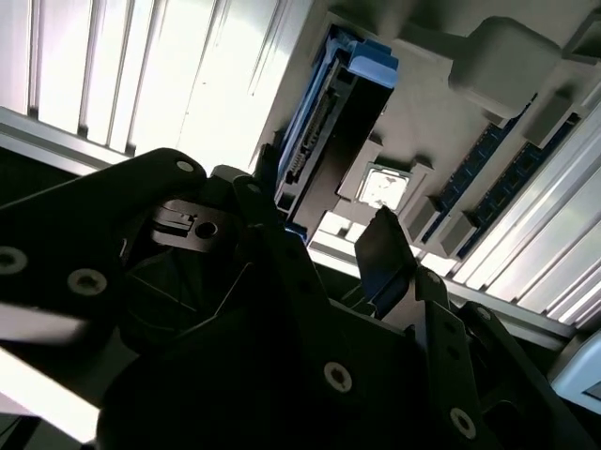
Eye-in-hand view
[request] Can you tell me whether pixel <292, 241> or pixel <294, 112> is closer to the camera?
[reply] Pixel <292, 241> is closest.
[request] I need to know: is pixel <583, 135> nearer the camera than pixel <427, 48> is? Answer yes or no.
[reply] No.
[request] If I'm looking through this camera, how far away is pixel <111, 184>? No need to be exact.
[reply] Close to 8 cm.
[request] Say the depth of pixel <451, 252>. No need to be exact.
[reply] The camera is 32 cm from pixel <451, 252>.
